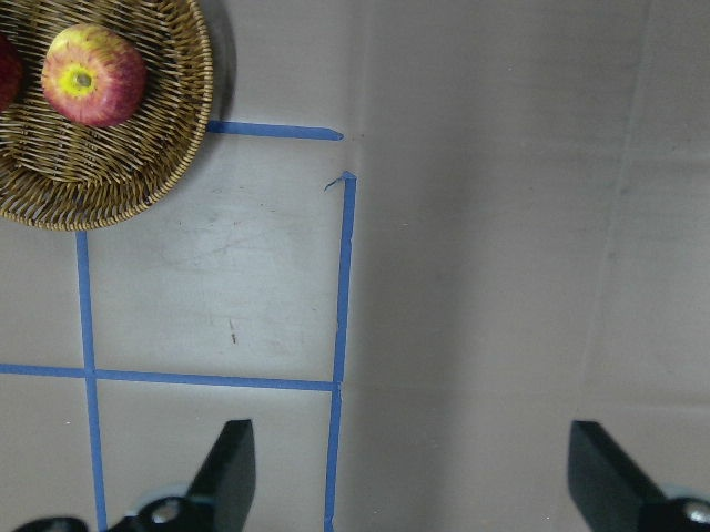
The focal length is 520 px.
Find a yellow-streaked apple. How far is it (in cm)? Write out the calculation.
Location: (94, 72)
Edges: (82, 124), (106, 28)
Size in pixels = √((106 − 82)² + (124 − 28)²) = 99 px
Actual size ≈ 7.1 cm
Depth = focal length × actual size / size in pixels = 520 × 7.1 / 99 = 37.3 cm
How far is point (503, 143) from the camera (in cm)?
44.7
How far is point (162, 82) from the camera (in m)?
0.424
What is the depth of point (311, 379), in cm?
50.1
